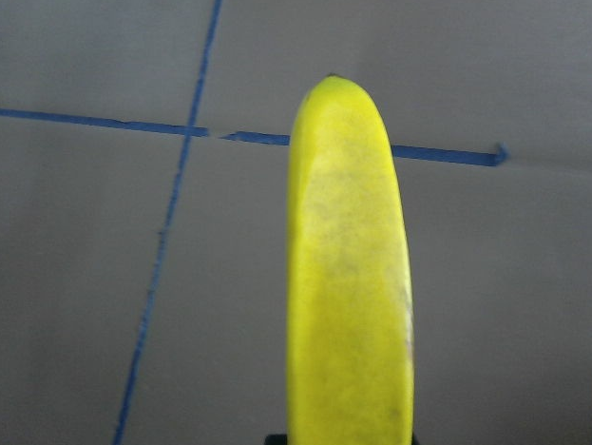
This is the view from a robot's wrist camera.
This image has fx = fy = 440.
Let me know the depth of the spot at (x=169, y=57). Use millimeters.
Maybe 516 millimeters.

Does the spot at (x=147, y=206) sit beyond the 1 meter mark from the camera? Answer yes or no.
No

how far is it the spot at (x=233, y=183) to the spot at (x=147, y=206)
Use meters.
Close to 0.114 meters.

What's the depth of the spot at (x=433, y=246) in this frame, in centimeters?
Estimated at 35.4 centimeters.

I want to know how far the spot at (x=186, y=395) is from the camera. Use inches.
About 17.0 inches from the camera.

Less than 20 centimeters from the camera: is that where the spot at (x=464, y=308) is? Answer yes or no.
No

